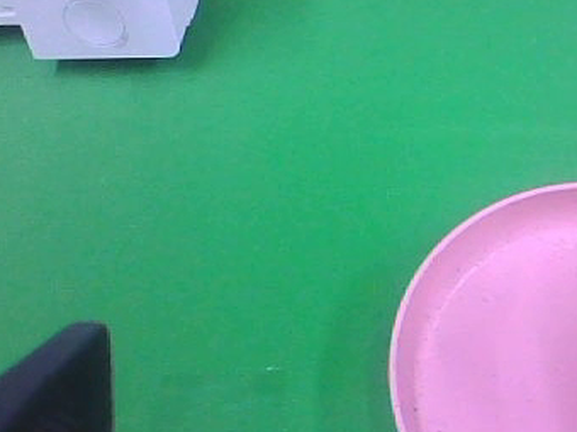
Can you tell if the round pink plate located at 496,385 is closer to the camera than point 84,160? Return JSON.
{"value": true}
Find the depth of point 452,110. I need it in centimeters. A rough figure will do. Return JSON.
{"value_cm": 45}
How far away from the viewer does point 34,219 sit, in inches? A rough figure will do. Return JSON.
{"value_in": 17}
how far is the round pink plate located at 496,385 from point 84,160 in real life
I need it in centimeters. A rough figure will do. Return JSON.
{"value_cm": 24}
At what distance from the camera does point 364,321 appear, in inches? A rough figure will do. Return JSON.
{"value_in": 15}
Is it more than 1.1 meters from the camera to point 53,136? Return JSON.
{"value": false}
